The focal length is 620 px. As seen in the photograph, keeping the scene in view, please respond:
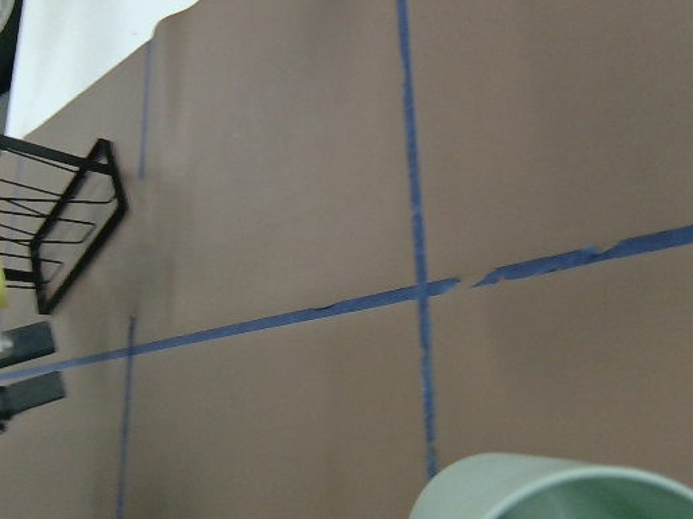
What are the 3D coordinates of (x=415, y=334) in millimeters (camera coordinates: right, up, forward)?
(49, -53, 444)

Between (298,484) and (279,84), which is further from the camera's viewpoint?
(279,84)

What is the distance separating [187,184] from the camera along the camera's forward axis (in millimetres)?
681

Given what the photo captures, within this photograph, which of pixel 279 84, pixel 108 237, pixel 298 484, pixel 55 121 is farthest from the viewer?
pixel 55 121

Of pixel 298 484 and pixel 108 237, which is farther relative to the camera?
pixel 108 237

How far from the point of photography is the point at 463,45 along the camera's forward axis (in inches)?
18.02

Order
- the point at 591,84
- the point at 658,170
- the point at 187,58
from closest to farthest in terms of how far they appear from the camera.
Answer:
1. the point at 658,170
2. the point at 591,84
3. the point at 187,58

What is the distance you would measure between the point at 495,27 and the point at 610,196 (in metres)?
0.157

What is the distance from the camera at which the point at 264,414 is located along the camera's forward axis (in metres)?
0.536

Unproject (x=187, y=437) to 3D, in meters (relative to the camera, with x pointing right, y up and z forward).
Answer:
(-0.154, -0.173, 0.605)

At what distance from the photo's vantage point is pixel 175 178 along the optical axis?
0.702 meters

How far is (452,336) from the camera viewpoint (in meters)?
0.422

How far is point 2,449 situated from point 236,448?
53.3 centimetres

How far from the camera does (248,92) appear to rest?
633mm

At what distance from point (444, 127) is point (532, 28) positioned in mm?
88

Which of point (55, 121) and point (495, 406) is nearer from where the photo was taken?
point (495, 406)

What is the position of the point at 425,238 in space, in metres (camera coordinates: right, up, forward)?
(0.058, 0.015, 0.451)

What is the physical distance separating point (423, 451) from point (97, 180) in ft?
1.980

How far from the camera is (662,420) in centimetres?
32.6

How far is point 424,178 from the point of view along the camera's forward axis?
1.515 ft

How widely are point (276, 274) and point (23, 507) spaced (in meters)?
0.544

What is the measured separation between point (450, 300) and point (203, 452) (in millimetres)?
300

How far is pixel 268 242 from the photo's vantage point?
0.572m
